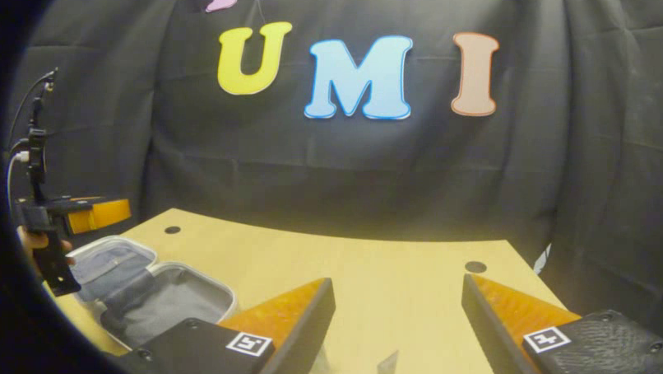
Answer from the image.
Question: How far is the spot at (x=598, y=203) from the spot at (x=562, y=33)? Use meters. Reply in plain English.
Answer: From the spot at (x=598, y=203) to the spot at (x=562, y=33) it is 0.640 m.

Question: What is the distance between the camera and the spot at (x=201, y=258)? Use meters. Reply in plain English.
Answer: By my estimate, the spot at (x=201, y=258) is 0.593 m from the camera.

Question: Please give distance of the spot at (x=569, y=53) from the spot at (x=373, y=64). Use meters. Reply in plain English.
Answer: Going straight from the spot at (x=569, y=53) to the spot at (x=373, y=64) covers 0.660 m.

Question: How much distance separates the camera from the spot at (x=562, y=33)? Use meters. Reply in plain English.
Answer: The depth of the spot at (x=562, y=33) is 0.449 m.

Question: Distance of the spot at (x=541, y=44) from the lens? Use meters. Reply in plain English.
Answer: The scene depth at the spot at (x=541, y=44) is 0.498 m.

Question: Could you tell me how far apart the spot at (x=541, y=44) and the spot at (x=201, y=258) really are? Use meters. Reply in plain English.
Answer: Taking depth into account, the spot at (x=541, y=44) and the spot at (x=201, y=258) are 1.201 m apart.

